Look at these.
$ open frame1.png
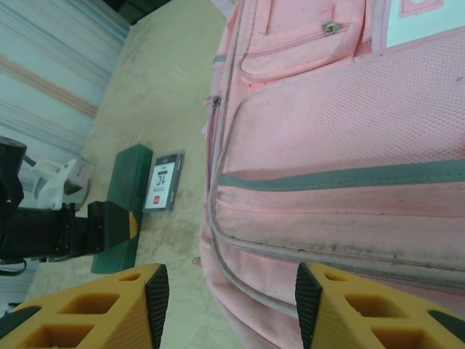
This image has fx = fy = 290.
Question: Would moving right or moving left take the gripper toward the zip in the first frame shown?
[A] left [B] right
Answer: B

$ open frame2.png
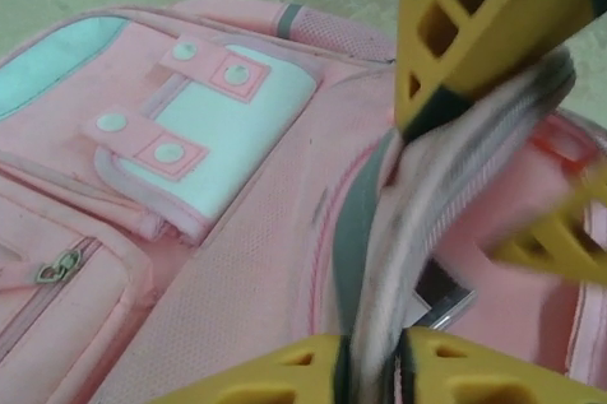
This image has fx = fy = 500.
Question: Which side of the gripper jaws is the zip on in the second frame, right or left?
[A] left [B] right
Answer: A

